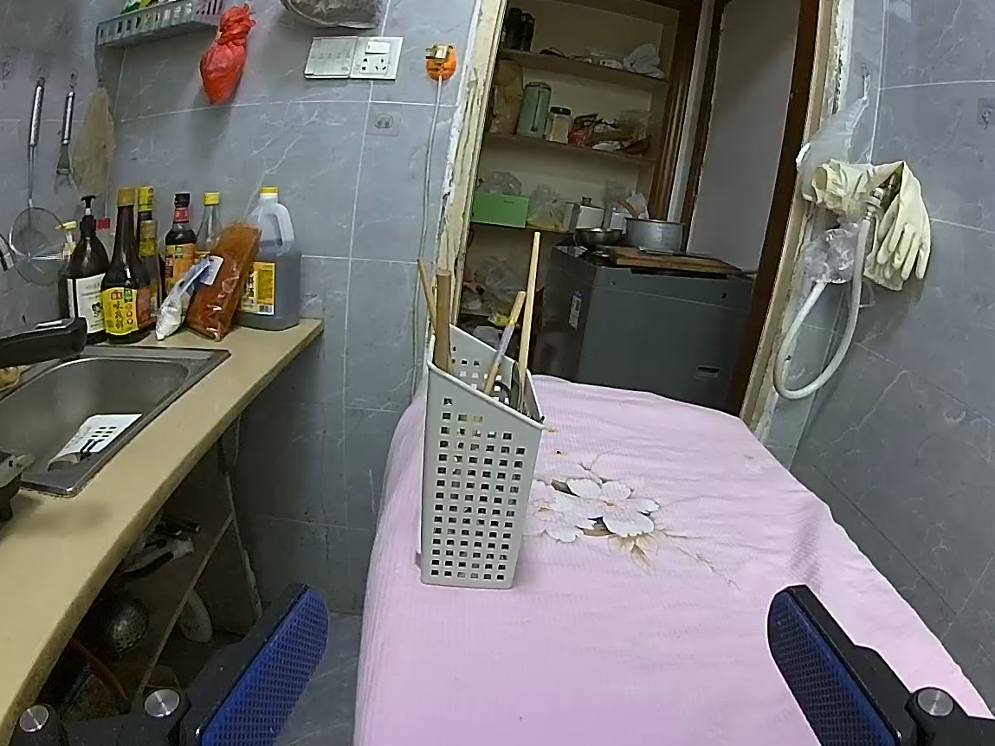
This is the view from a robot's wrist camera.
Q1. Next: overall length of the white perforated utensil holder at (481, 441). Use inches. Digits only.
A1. 7.4

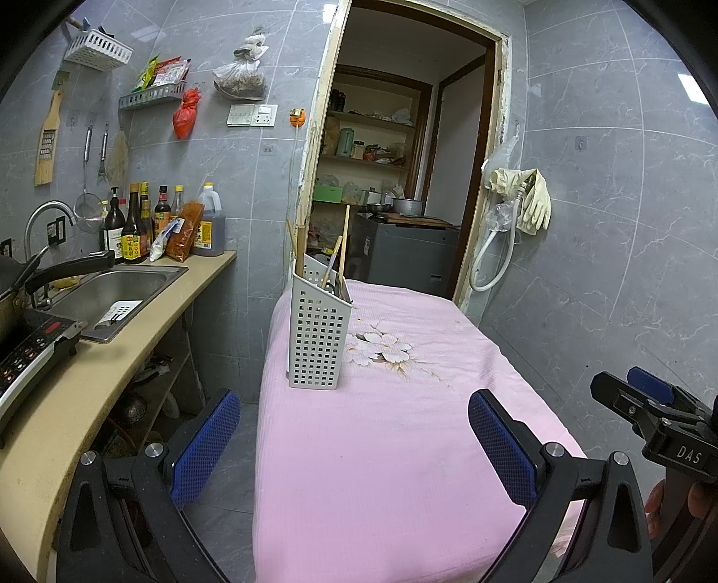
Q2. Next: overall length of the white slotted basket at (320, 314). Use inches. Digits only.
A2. 7.4

